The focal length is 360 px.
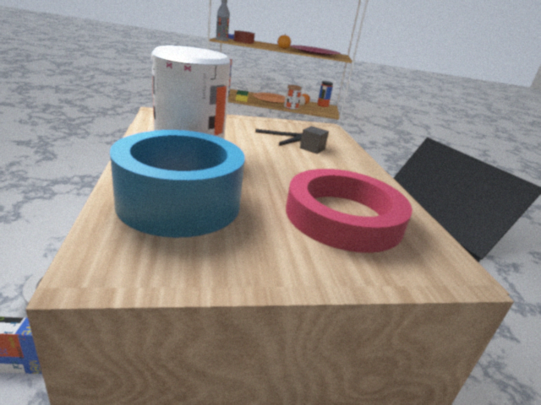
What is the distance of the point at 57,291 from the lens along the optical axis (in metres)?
0.210

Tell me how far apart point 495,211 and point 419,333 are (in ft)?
2.583

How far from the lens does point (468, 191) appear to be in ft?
3.158

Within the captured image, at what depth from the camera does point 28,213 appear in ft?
2.672

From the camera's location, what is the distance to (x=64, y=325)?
205 millimetres

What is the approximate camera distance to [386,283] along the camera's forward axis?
0.842ft

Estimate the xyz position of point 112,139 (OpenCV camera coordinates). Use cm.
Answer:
(-54.6, -21.7, 125.5)

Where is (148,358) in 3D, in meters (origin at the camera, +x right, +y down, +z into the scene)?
(-0.077, 0.098, 0.229)

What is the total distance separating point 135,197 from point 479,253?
880mm

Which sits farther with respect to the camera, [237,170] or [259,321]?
[237,170]

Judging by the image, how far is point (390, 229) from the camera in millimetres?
282

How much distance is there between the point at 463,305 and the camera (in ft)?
0.820

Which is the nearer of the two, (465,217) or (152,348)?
(152,348)

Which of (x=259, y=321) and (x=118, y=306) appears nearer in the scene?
(x=118, y=306)

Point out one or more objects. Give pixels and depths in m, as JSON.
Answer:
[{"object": "block", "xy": [314, 139], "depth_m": 0.462}, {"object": "can", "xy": [190, 89], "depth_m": 0.332}]

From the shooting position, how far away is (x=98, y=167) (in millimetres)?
1058

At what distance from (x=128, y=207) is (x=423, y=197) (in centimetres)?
94.4

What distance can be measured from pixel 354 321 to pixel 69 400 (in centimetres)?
19.3
